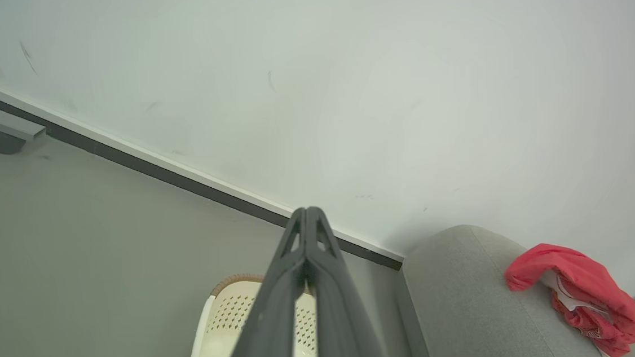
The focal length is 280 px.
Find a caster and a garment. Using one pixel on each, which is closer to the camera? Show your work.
Caster: pixel (5, 144), depth ≈ 50.4 cm
Garment: pixel (607, 320), depth ≈ 43.7 cm
Comparison: 43.7 < 50.4
Closer to the camera: garment
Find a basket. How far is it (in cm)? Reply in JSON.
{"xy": [230, 300], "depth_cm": 46.2}
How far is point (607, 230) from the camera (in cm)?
86.1
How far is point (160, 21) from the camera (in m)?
0.487
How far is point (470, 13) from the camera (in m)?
0.501
